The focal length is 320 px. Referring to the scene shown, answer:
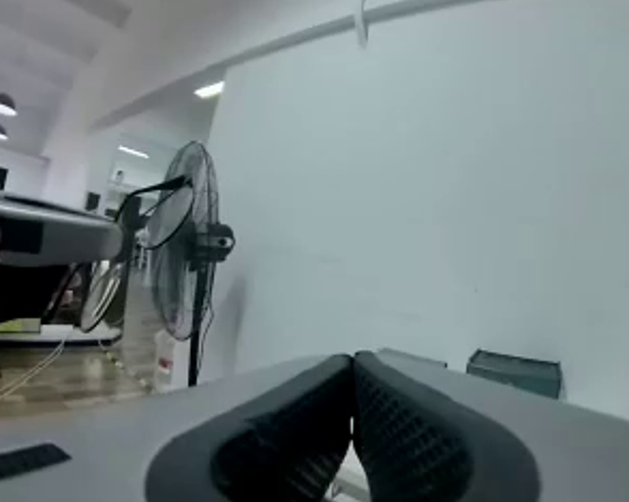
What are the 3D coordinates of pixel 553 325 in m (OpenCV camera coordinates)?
(0.684, 0.247, 0.810)

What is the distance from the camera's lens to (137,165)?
3.800 metres

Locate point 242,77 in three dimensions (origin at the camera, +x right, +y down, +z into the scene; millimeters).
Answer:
(-460, -1036, 1771)

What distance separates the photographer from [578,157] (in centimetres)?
76.6

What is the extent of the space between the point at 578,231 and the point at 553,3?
0.859 m

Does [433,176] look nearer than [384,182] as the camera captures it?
Yes

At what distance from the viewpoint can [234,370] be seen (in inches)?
62.70

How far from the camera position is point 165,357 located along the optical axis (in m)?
2.027

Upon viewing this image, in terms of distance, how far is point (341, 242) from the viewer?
4.155ft

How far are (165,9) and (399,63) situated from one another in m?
3.149

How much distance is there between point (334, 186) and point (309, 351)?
682 millimetres

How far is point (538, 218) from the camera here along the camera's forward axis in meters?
0.845

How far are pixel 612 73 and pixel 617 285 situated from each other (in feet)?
2.226

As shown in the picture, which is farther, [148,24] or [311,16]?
[148,24]

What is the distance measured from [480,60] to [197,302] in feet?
4.878

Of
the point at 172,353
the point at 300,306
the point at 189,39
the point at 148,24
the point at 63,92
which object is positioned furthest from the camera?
the point at 63,92

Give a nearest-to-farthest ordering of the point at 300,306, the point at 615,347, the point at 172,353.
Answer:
the point at 615,347 → the point at 300,306 → the point at 172,353

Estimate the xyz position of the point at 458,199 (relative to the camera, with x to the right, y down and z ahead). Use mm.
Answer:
(479, -160, 998)

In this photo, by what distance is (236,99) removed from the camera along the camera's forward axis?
1.784 meters

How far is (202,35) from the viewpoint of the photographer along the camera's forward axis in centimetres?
212.3

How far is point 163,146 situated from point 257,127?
7.996ft

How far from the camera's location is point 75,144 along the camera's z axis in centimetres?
423.1

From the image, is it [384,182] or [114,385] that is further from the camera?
[114,385]
